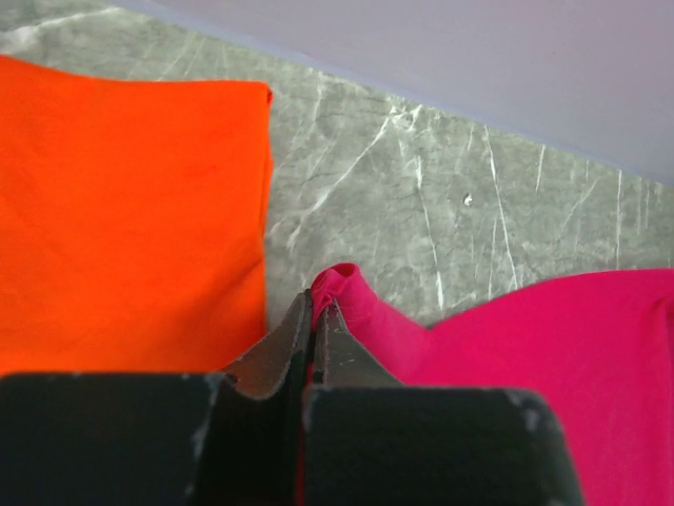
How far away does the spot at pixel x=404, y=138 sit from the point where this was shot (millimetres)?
385 millimetres
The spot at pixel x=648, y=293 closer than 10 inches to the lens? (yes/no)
no
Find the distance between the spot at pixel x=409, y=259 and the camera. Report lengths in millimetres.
361 millimetres
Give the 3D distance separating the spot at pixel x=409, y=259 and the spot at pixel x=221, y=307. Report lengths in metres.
0.190 metres
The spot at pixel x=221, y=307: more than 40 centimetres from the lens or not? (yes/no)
no
